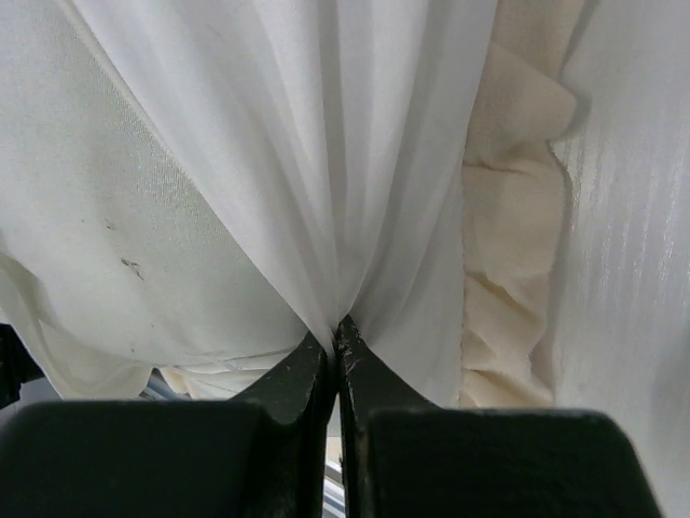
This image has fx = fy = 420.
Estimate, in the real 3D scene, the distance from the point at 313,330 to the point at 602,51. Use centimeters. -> 14.1 cm
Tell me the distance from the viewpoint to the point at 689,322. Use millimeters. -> 146 mm
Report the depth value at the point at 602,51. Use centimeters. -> 14.9 cm
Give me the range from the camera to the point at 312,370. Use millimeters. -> 94 mm
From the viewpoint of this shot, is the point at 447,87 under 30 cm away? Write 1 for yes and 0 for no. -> 1
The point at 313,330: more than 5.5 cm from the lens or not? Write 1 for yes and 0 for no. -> 1
